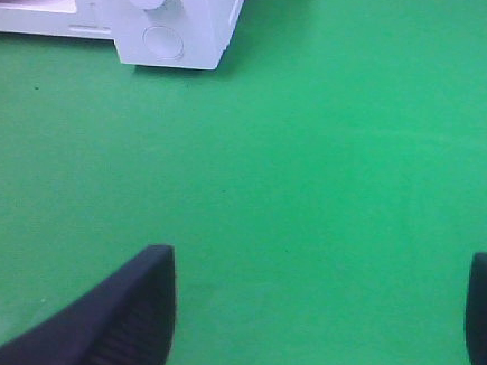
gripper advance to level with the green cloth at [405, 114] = 38.9 centimetres
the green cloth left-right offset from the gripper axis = right: 8.0 centimetres
